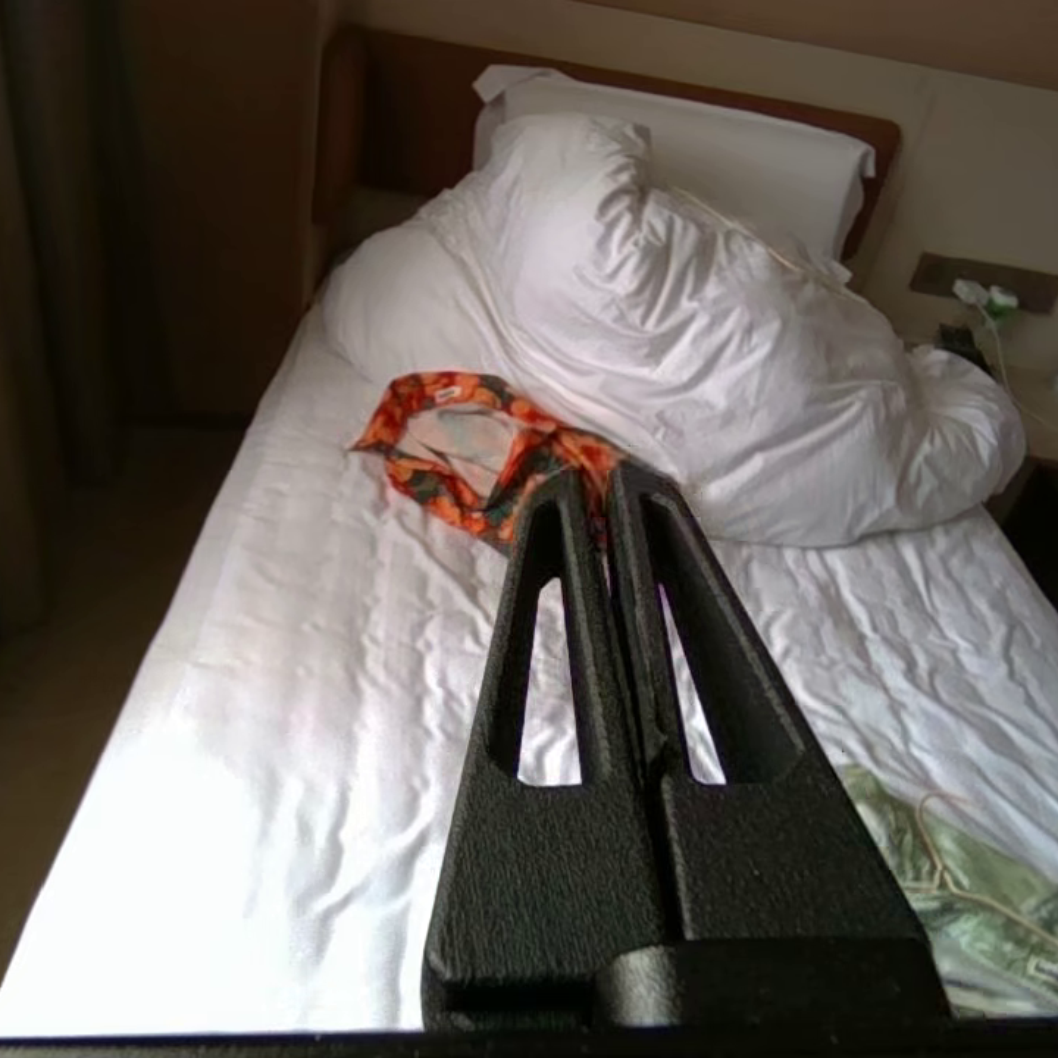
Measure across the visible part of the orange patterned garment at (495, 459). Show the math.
Physical size ≈ 19.9 cm
Endpoints: (457, 525), (528, 402)
Size in pixels = √((528 − 457)² + (525 − 402)²) = 142 px
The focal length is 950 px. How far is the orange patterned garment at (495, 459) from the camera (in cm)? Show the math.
Distance from the camera = focal length × physical size ÷ size in pixels = 950 × 19.9 ÷ 142 = 133.1 cm
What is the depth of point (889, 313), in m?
2.190
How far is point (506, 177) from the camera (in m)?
1.424
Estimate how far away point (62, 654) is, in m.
1.652
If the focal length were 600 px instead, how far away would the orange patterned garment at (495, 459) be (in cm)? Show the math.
Distance from the camera = focal length × physical size ÷ size in pixels = 600 × 19.9 ÷ 142 = 84.1 cm
